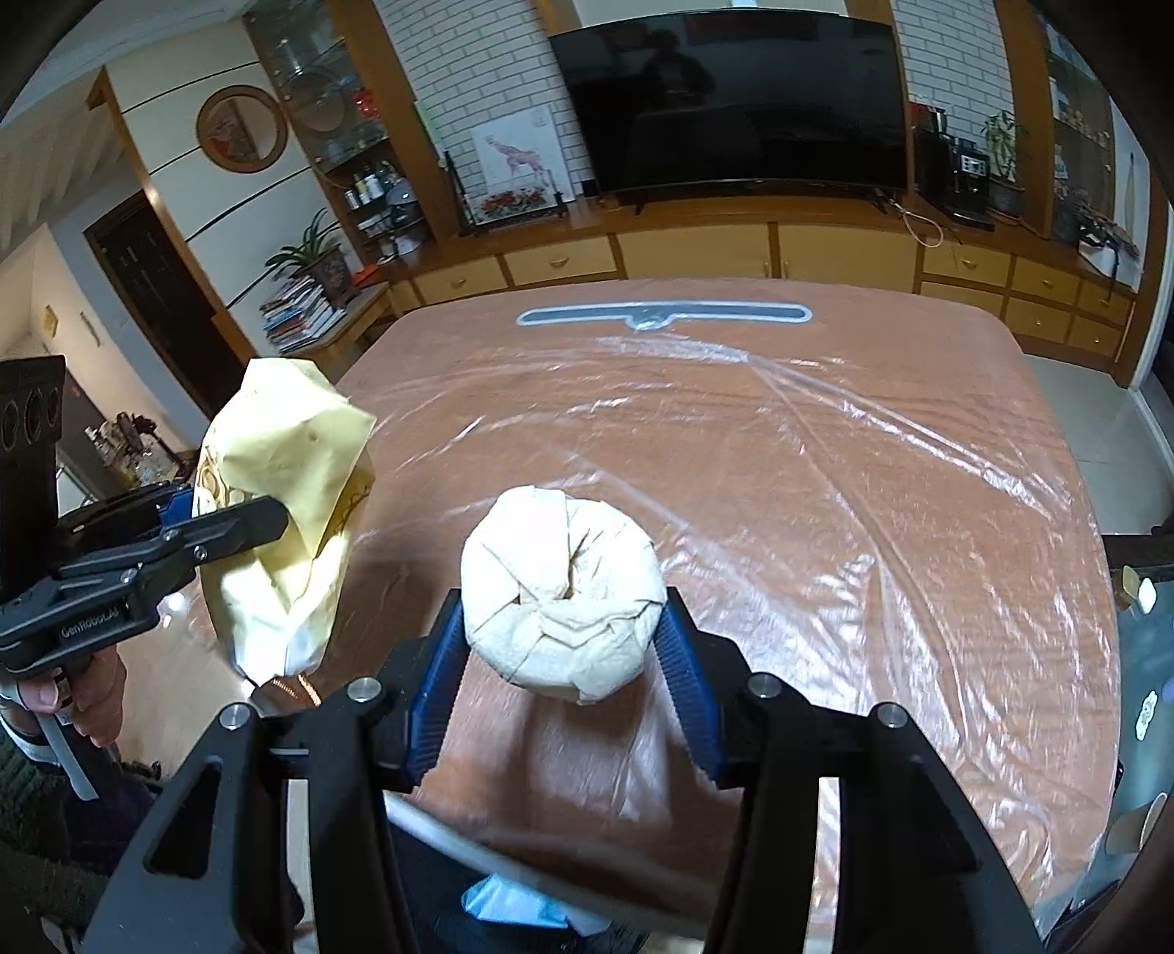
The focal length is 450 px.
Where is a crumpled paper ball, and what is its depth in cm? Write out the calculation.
Pixel: (564, 591)
Edge pixels: (460, 568), (658, 621)
Apparent size = sqrt((658 - 460)**2 + (621 - 568)**2) = 205 px
Physical size ~ 5.3 cm
Distance from the camera = focal length * physical size / apparent size = 450 * 5.3 / 205 = 11.6 cm
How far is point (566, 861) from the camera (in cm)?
13.9
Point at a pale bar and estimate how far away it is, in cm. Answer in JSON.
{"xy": [469, 843], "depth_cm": 13.8}
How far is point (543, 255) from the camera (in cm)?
153.7
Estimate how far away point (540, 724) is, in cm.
18.3
